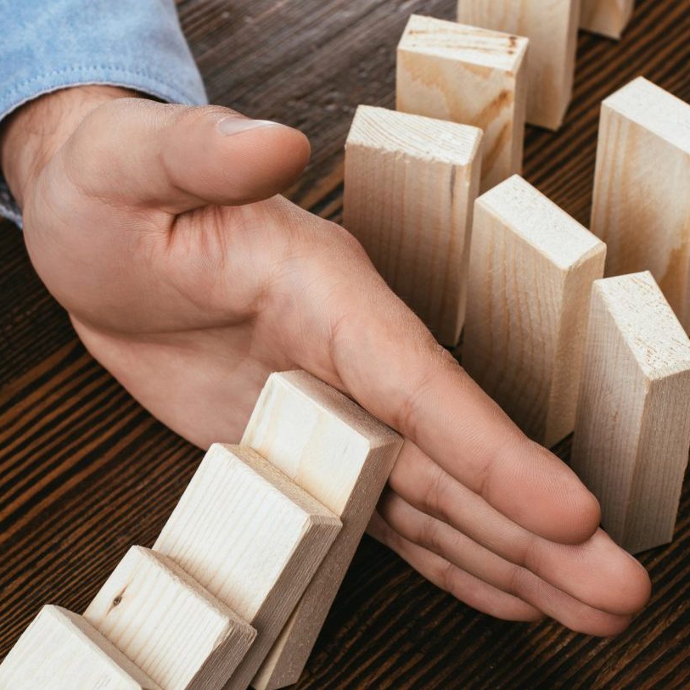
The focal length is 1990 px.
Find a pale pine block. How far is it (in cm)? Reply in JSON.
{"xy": [634, 410], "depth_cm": 52.5}
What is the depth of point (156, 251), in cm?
57.4
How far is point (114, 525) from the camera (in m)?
0.57
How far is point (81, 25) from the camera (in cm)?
65.0
